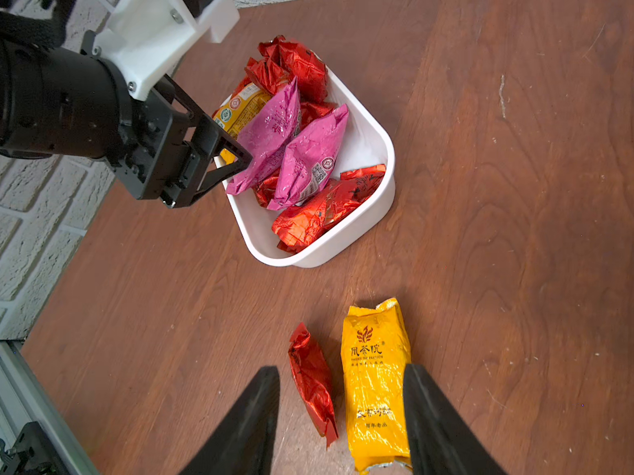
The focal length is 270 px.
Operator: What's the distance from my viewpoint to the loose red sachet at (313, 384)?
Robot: 21.4 cm.
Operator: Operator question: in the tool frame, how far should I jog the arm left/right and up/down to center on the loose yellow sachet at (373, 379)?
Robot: Right by 2.1 cm / down by 10.3 cm.
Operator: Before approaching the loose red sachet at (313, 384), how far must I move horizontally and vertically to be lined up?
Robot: Left by 2.5 cm / down by 11.0 cm.
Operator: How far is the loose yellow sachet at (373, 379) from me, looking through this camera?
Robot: 21.0 cm.
